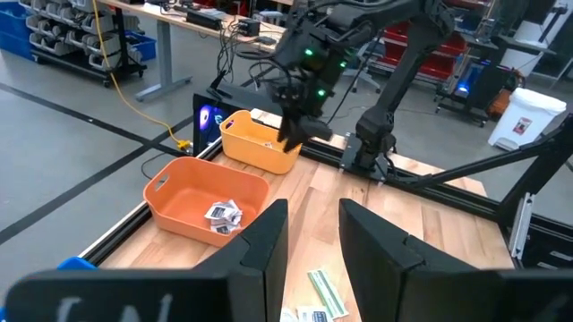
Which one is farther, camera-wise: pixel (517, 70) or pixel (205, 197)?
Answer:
pixel (517, 70)
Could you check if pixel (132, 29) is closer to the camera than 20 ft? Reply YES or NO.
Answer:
YES
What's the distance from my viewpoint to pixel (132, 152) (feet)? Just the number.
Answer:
6.5
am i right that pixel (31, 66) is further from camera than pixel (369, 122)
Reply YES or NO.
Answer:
YES
